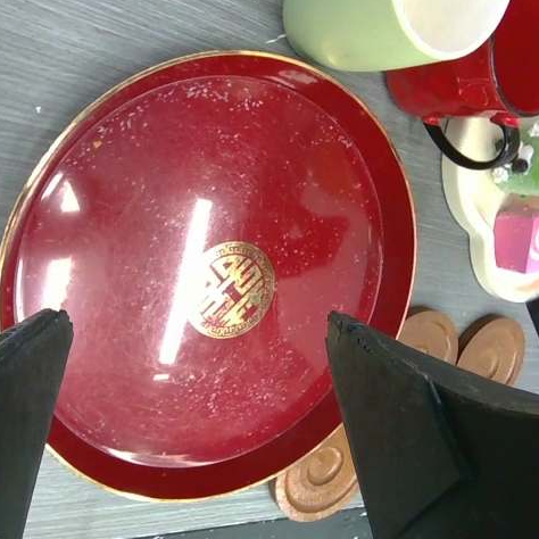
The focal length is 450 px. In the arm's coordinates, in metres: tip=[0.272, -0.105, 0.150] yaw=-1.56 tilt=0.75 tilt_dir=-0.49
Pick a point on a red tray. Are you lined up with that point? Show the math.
Red tray: pixel (223, 204)
Spot straight below the gripper: (106, 250)
Offset right in the image ≈ 0.077 m
Offset up in the image ≈ 0.025 m
Image right, in the arm's axes = (cos(yaw), sin(yaw)) = (cos(-1.56), sin(-1.56)) = (0.011, -1.000)
Image up, in the arm's axes = (-sin(yaw), cos(yaw)) = (1.000, 0.011)
Move = offset right * image right + offset up * image up = 0.077 * (0.011, -1.000) + 0.025 * (1.000, 0.011) = (0.026, -0.077) m
Goal = tip + move = (0.272, -0.105) + (0.026, -0.077) = (0.298, -0.182) m
Distance to move = sqrt(0.026^2 + (-0.077)^2) = 0.081 m
Lined up (within 0.02 m)? 0.081 >= 0.02, so no
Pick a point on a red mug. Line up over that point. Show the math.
Red mug: pixel (514, 77)
Spot straight below the gripper: (106, 250)
Offset right in the image ≈ 0.266 m
Offset up in the image ≈ 0.109 m
Image right, in the arm's axes = (cos(yaw), sin(yaw)) = (cos(-1.56), sin(-1.56)) = (0.011, -1.000)
Image up, in the arm's axes = (-sin(yaw), cos(yaw)) = (1.000, 0.011)
Move = offset right * image right + offset up * image up = 0.266 * (0.011, -1.000) + 0.109 * (1.000, 0.011) = (0.112, -0.265) m
Goal = tip + move = (0.272, -0.105) + (0.112, -0.265) = (0.384, -0.370) m
Distance to move = sqrt(0.112^2 + (-0.265)^2) = 0.288 m
Lined up already (within 0.02 m)? 0.288 >= 0.02, so no
